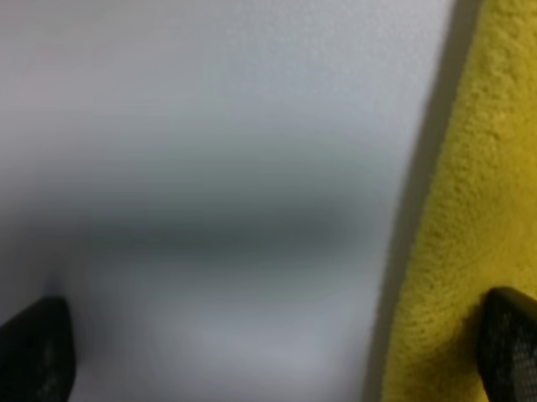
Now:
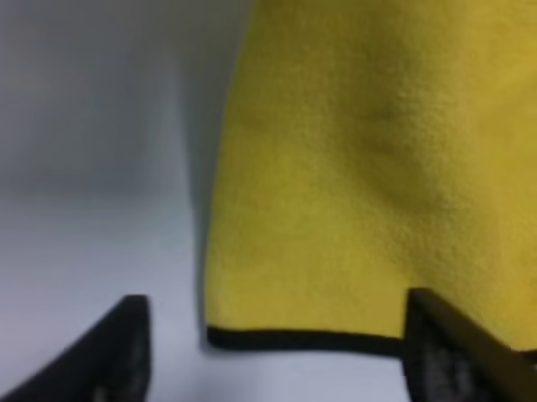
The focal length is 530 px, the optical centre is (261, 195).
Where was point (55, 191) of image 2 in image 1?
out of view
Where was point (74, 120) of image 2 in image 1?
out of view
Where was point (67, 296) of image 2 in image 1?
out of view
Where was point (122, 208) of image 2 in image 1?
out of view
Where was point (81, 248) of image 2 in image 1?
out of view
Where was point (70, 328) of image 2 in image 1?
out of view
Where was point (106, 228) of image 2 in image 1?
out of view
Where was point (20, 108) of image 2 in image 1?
out of view
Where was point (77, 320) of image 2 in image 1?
out of view
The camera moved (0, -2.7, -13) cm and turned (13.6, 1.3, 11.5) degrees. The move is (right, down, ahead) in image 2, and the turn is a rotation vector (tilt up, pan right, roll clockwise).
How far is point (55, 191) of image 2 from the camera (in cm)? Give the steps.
In image 1: out of view, so can't triangulate
Depth ~ 21.2 cm
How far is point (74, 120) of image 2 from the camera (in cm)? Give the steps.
In image 1: out of view, so can't triangulate
Depth ~ 21.0 cm
